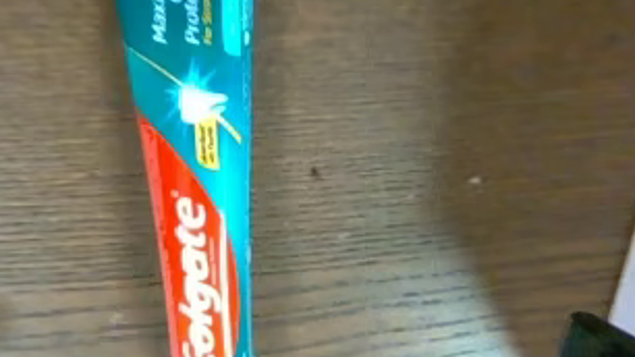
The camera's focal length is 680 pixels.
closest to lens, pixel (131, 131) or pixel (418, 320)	Pixel (131, 131).
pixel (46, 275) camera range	7 inches.
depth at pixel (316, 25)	6 inches.
